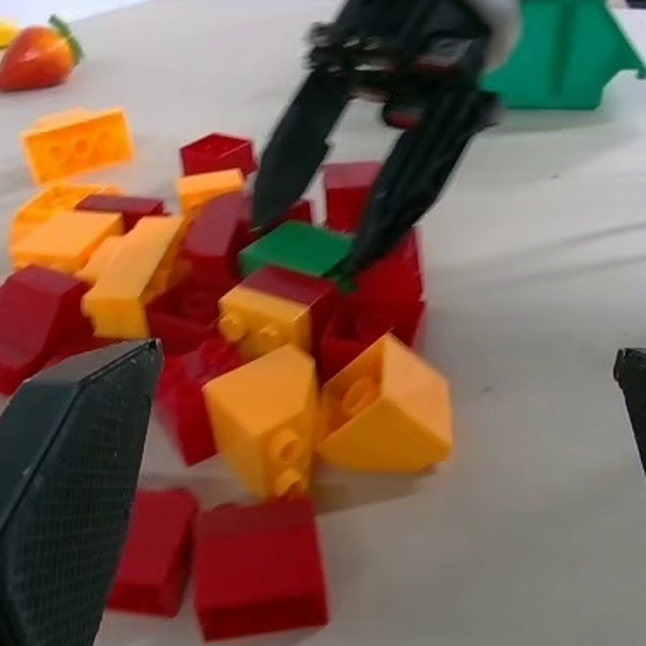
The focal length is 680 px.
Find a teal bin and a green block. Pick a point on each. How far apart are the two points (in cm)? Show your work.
Teal bin: at (573, 48), depth ≈ 43.7 cm
Green block: at (302, 247), depth ≈ 24.9 cm
Difference across the image ≈ 22.4 cm
Depth difference = 43.7 - 24.9 = 18.8 cm
Total distance = sqrt(difference across the image^2 + depth difference^2) = sqrt(22.4^2 + 18.8^2) = 29.2 cm
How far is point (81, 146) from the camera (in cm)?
39.5
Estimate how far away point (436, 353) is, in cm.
24.5
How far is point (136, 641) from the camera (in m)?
0.159
